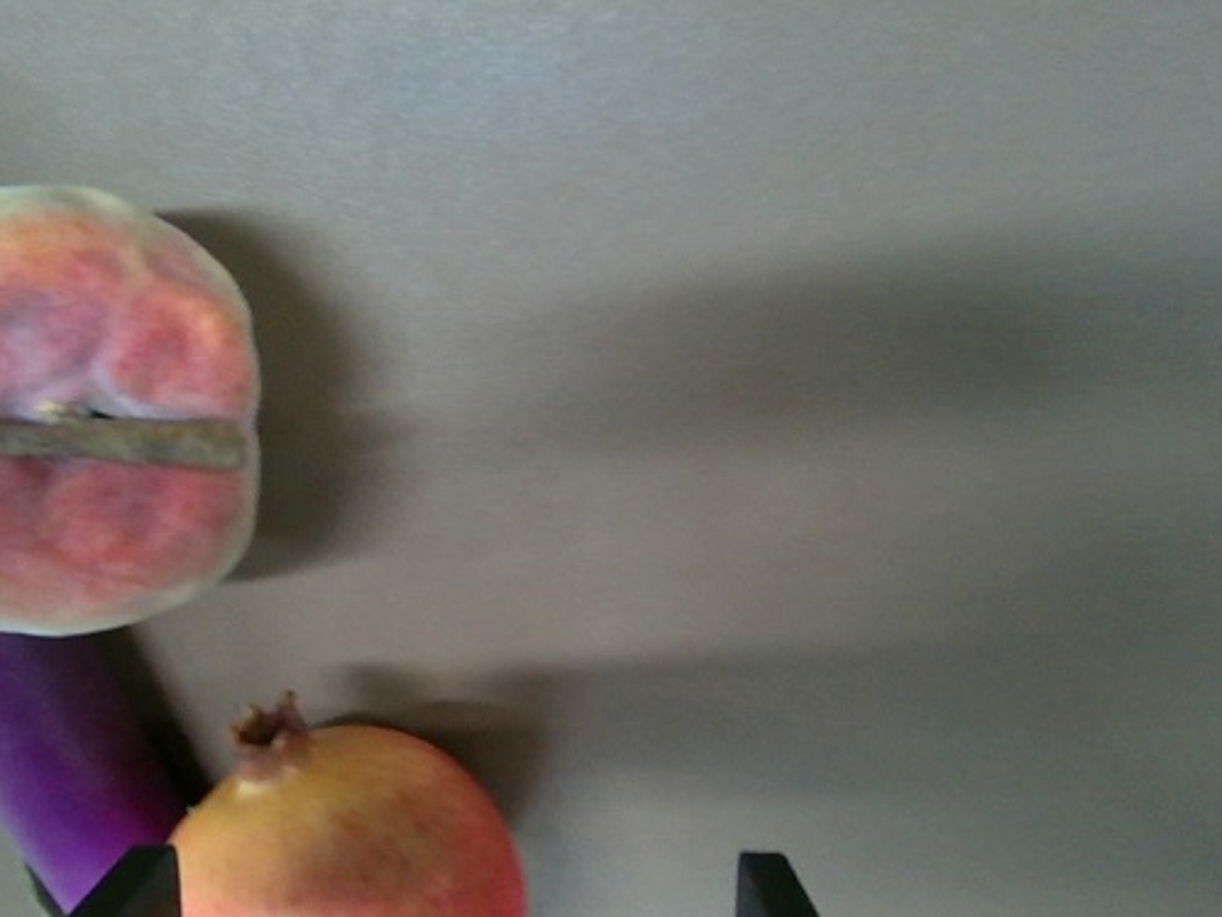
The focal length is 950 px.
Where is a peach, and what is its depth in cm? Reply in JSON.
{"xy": [30, 385], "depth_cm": 14.1}
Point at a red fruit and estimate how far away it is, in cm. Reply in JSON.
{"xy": [353, 879], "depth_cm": 17.1}
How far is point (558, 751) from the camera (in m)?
0.220
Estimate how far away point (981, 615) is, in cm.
19.1
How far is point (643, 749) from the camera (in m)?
0.216
